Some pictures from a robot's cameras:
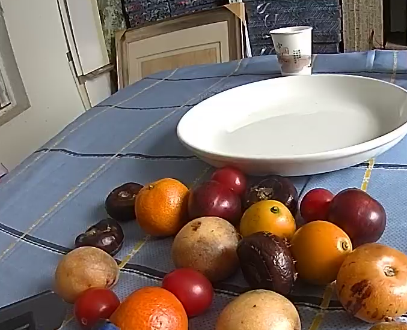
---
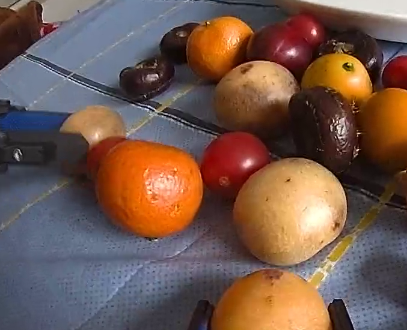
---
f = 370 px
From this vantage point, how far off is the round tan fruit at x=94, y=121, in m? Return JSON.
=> {"result_m": 0.207}
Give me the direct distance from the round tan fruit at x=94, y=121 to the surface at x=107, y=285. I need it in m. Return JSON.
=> {"result_m": 0.098}
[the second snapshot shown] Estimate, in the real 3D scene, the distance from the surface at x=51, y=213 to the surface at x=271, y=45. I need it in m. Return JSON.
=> {"result_m": 0.157}
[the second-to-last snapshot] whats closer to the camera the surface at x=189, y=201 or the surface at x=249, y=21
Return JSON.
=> {"result": "surface at x=189, y=201"}
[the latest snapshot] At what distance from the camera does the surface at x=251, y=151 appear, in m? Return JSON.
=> {"result_m": 0.158}
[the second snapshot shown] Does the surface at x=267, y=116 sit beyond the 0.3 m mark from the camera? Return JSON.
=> {"result": false}
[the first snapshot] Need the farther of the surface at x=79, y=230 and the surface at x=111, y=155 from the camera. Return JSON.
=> {"result": "surface at x=111, y=155"}
